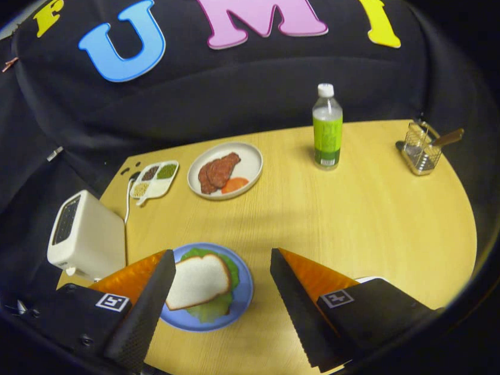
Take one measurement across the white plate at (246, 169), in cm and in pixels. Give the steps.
True span ≈ 21.4 cm
Edges: (191, 188), (260, 153)
Span in pixels = √((260 − 191)² + (188 − 153)²) = 77 px
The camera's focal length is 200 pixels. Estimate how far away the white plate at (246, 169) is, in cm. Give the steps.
Distance from the camera = focal length × true span ÷ span in pixels = 200 × 21.4 ÷ 77 = 55.6 cm
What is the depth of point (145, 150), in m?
0.81
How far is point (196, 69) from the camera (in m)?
0.50
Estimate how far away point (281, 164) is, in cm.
49.1
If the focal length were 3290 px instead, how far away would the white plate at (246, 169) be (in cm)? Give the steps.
Distance from the camera = focal length × true span ÷ span in pixels = 3290 × 21.4 ÷ 77 = 914.4 cm
